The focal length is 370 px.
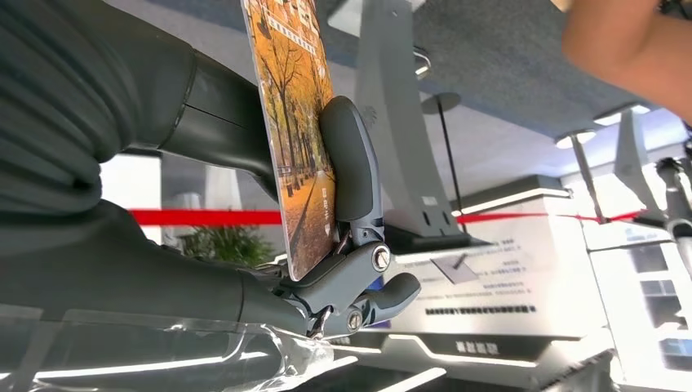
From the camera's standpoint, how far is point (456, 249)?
1.22m

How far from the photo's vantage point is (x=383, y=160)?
1.30m
